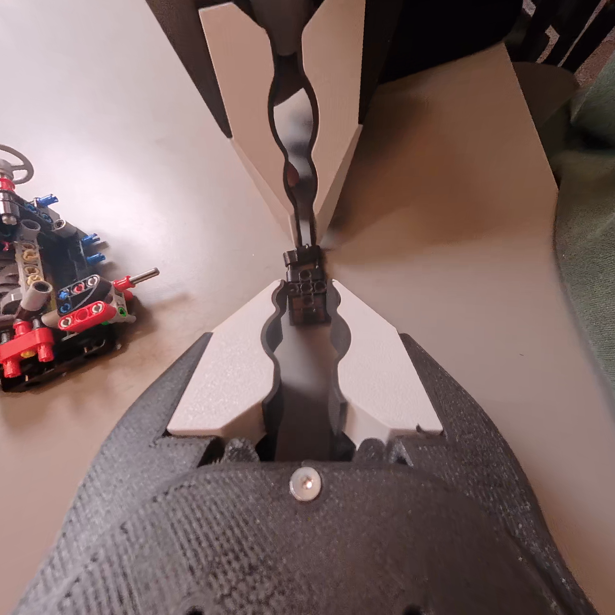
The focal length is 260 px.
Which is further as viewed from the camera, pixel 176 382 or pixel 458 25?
pixel 458 25

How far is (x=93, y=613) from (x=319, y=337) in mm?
120

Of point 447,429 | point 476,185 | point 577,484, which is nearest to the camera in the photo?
point 447,429

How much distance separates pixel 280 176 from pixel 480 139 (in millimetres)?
156

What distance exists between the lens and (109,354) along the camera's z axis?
149 millimetres

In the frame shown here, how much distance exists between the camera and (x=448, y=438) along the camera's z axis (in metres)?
0.062

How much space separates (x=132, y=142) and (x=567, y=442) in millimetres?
330

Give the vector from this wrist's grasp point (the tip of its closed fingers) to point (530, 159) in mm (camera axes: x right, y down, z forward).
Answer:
(152, -87, 23)

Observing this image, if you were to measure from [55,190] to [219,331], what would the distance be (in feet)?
0.641

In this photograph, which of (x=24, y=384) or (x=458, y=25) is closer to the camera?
(x=24, y=384)

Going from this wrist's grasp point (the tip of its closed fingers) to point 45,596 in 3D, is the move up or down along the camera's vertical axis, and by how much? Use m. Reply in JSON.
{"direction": "down", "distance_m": 0.059}

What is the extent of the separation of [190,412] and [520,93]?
295 mm

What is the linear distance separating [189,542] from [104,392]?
0.450 ft

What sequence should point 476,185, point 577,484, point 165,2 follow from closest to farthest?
point 165,2 < point 577,484 < point 476,185

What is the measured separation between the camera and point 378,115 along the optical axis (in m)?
0.193

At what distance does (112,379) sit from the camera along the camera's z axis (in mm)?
145

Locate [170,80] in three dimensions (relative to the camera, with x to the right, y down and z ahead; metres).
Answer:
(-0.112, -0.186, 0.212)

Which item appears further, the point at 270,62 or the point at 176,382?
the point at 270,62

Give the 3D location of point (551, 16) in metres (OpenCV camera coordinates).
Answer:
(0.503, -0.599, 0.532)

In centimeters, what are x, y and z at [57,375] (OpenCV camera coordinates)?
(-13.8, 3.8, 14.3)

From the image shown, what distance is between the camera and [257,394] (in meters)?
0.072

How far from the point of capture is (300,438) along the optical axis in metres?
0.133

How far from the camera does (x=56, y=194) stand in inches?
7.22

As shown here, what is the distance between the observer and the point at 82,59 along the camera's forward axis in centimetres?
22.3

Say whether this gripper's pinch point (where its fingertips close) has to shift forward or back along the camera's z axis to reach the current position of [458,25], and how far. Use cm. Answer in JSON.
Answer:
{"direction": "forward", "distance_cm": 3.9}

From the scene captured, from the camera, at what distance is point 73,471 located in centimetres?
13.2

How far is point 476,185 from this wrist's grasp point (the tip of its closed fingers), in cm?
13.2
